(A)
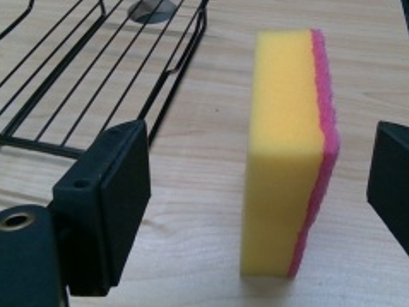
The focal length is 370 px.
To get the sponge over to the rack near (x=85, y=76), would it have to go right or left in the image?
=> left
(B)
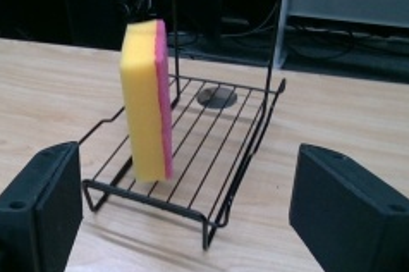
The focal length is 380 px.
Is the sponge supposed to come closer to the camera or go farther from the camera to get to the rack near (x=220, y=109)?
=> farther
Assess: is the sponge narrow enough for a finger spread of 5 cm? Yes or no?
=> yes
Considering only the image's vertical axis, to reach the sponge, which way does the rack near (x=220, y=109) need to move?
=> up
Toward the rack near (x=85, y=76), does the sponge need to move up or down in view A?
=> up
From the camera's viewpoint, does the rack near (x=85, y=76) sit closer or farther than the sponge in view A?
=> farther
